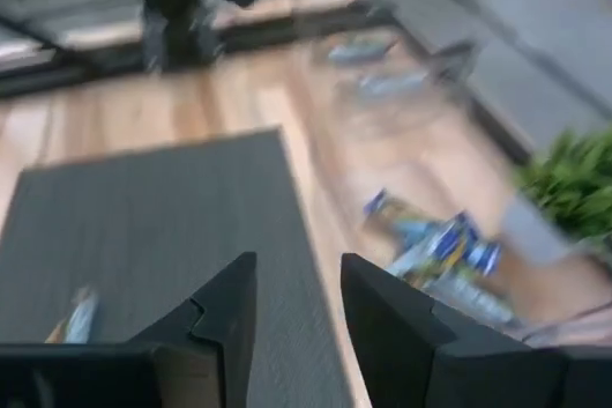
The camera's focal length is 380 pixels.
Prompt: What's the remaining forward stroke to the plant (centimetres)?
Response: Still 18.7 centimeters.

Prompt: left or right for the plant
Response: For the plant, it's right.

